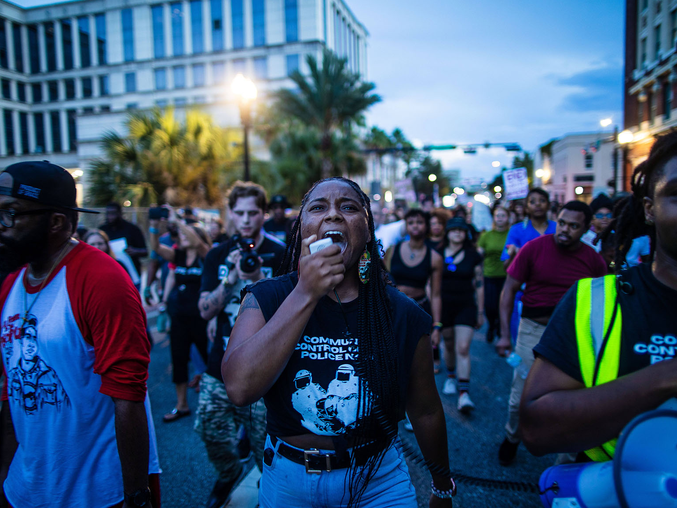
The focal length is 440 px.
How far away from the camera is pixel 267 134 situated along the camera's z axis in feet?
96.2

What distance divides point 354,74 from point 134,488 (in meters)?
23.4

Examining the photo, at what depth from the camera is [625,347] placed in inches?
51.0

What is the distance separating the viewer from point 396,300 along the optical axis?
73.2 inches

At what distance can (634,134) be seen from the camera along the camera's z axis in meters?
30.4

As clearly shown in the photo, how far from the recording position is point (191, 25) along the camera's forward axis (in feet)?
156

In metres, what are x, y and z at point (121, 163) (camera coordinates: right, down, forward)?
(-9.33, -3.87, 18.72)

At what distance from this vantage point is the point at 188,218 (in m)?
7.94

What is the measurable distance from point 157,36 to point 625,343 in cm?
5602

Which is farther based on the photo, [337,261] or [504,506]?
[504,506]

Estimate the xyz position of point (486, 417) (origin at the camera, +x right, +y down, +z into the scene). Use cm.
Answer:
(158, 175, 479)

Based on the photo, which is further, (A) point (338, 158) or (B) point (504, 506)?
(A) point (338, 158)

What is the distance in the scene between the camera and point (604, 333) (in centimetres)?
132

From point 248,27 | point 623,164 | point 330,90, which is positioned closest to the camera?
point 330,90

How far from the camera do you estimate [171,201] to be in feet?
61.8

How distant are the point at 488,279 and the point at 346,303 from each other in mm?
6374

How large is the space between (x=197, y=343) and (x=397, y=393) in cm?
380

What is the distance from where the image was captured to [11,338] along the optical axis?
1906 mm

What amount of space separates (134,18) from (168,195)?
131 feet

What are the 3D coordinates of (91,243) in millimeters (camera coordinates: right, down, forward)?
(-2680, -117, 4715)

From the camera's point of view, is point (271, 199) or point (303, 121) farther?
point (303, 121)

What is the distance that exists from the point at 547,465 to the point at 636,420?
335 centimetres

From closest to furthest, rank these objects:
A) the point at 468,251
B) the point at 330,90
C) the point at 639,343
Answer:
the point at 639,343
the point at 468,251
the point at 330,90
